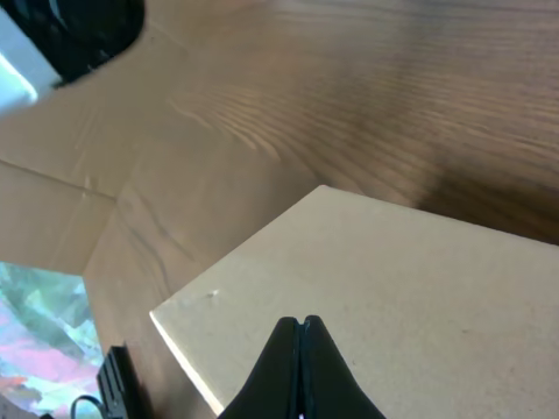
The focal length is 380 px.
What's the range from the camera to the flat tan lid located at (453, 304)?

15.9 cm

So how far away from us is the surface at (32, 274) in this picture?

82.8 cm

which one is more distant the surface at (331, 282) or the surface at (434, 335)

The surface at (331, 282)

Okay, the surface at (410, 158) versus the surface at (93, 262): which one's closer to the camera?

The surface at (410, 158)

Compute the depth of the surface at (70, 377) in camera coordinates.

93.0 cm

Say the depth of the surface at (0, 187).

74.9 cm

Compute the norm of the vector from the surface at (331, 282) to the flat tan lid located at (453, 304).

6.0 cm

